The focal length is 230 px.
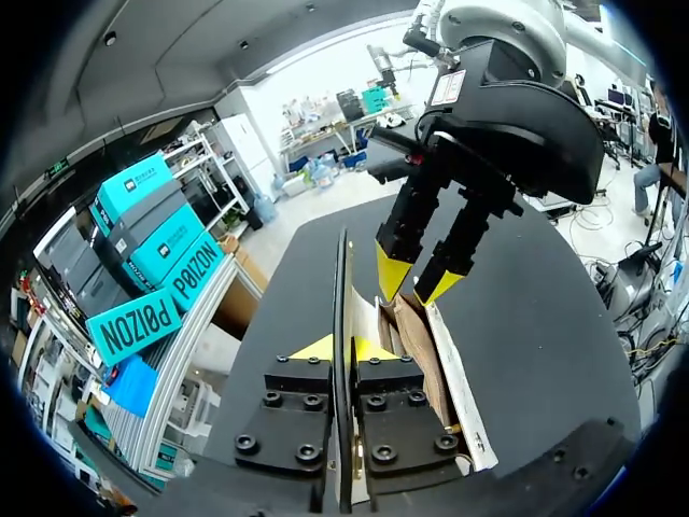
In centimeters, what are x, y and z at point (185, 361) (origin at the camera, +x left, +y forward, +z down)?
(54.0, 57.8, 35.8)

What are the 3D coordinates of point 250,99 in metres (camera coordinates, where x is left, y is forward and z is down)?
(2.134, 3.967, -3.569)

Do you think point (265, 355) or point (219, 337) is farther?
point (219, 337)

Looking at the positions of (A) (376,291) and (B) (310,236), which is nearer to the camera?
(A) (376,291)

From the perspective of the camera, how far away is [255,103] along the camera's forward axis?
4.133m

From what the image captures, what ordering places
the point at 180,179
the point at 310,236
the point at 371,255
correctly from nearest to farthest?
the point at 371,255
the point at 310,236
the point at 180,179

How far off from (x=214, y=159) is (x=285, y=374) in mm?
4152

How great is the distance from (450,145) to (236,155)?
14.680 feet

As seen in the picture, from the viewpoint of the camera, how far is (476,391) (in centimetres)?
21.4

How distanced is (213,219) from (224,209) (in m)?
0.296

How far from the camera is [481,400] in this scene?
20.1 cm

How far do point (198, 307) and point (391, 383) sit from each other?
0.866 metres

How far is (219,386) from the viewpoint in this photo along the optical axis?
1.042 meters

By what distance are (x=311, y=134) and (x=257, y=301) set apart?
15.053 ft

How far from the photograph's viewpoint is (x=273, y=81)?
3989mm

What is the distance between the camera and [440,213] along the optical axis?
0.526 metres

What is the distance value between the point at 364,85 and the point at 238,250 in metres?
4.651

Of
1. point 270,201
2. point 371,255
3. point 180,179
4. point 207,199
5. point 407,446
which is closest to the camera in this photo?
point 407,446

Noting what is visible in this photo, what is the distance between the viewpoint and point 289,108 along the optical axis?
4.377m

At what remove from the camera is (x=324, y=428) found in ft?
0.187

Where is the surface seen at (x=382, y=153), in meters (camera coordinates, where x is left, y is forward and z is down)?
(-0.213, 1.158, -0.568)

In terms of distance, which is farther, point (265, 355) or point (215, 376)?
point (215, 376)

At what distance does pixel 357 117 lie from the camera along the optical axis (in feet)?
13.234
